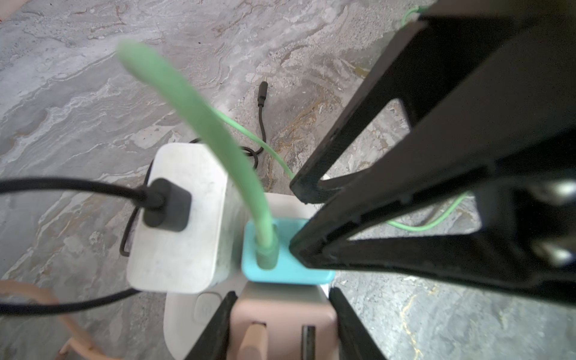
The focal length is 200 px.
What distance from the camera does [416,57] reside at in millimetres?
71

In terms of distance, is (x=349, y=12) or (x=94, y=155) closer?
(x=94, y=155)

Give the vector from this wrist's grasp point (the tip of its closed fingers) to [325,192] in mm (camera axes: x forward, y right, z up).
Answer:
(13, 23, 46)

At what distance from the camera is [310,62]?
0.710 feet

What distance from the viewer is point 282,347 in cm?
7.2

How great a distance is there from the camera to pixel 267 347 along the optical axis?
0.071 m

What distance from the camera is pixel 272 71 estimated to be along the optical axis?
0.692 feet

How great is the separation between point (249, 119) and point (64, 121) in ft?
0.553

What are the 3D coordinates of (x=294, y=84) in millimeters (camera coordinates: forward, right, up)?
(207, 11, 95)

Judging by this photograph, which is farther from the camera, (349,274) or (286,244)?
(349,274)

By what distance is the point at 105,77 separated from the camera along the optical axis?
201mm

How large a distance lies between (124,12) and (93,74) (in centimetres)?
8.3

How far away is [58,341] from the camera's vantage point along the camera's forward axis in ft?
0.449

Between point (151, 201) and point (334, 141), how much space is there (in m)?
0.073

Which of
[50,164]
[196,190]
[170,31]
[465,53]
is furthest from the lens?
[170,31]

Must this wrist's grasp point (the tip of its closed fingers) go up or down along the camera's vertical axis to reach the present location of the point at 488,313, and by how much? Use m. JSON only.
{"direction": "down", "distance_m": 0.041}

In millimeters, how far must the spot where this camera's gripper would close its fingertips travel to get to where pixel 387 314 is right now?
104

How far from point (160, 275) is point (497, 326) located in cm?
22.9

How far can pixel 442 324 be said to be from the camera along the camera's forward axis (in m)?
0.149

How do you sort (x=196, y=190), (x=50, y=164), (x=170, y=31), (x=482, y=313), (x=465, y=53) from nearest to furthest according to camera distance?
(x=465, y=53), (x=196, y=190), (x=482, y=313), (x=50, y=164), (x=170, y=31)

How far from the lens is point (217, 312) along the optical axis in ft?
0.259

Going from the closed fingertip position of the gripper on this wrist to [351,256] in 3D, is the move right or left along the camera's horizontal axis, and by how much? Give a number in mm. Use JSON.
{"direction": "right", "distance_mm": 27}

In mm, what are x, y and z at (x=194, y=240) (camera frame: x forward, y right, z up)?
(74, -33, -20)

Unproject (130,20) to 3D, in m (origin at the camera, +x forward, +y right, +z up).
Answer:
(0.224, -0.168, 0.169)

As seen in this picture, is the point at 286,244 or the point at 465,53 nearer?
the point at 465,53

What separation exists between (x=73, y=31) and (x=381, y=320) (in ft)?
1.281

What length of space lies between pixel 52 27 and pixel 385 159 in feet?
1.159
